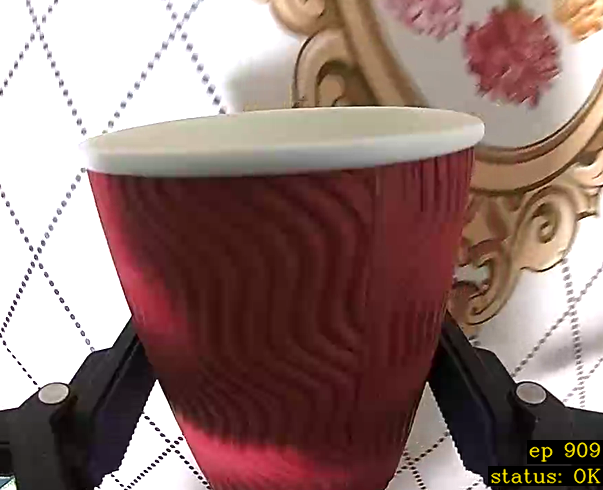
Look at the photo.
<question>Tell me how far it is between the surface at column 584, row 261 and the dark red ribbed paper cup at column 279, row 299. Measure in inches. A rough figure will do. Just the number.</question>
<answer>8</answer>
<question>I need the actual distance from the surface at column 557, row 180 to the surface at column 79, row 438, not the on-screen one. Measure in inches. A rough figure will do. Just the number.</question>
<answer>8</answer>
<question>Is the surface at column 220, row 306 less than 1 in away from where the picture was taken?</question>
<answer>no</answer>
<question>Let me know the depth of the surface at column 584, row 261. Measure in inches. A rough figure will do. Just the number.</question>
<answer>8</answer>
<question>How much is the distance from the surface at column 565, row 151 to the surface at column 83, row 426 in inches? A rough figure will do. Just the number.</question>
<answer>8</answer>
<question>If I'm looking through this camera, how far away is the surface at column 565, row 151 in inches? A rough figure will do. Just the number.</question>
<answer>7</answer>
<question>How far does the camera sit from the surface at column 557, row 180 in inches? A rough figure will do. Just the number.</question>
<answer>7</answer>
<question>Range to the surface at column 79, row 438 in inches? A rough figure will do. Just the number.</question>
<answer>3</answer>
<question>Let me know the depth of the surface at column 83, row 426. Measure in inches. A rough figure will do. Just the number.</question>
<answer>3</answer>
